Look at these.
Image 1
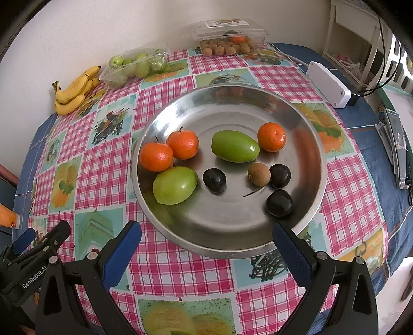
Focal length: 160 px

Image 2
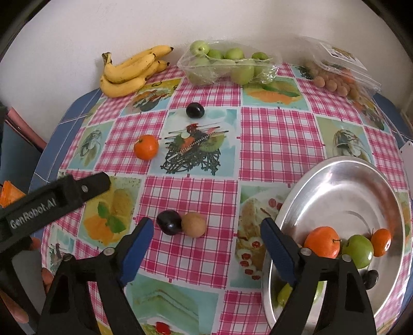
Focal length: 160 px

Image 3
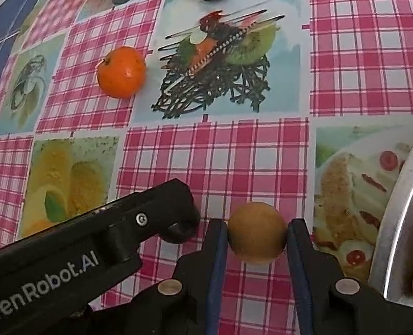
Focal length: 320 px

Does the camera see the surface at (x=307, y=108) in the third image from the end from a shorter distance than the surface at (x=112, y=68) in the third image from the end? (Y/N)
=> Y.
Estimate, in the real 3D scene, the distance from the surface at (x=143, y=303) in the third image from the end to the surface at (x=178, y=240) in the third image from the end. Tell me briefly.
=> Just about 11 cm.
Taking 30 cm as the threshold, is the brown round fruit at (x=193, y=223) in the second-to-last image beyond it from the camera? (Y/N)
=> N.
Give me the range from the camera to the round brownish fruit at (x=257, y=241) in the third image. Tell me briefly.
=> It's about 12 cm away.
